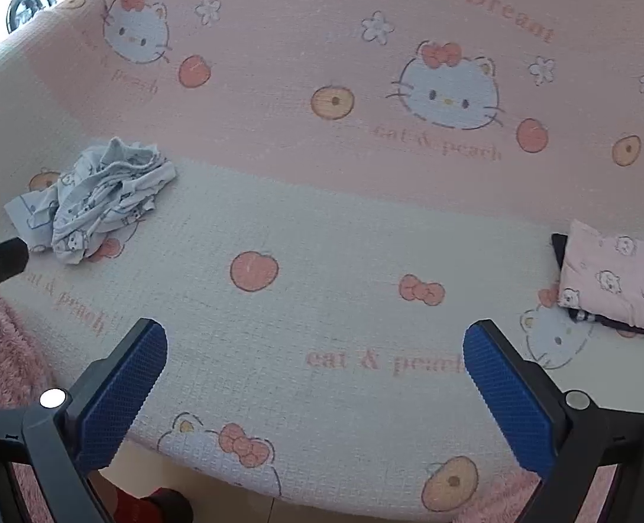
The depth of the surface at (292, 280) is 43.4 cm.
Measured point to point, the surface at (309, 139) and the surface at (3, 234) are 51.8 cm apart.
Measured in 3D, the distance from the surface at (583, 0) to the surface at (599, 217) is 38.5 cm.
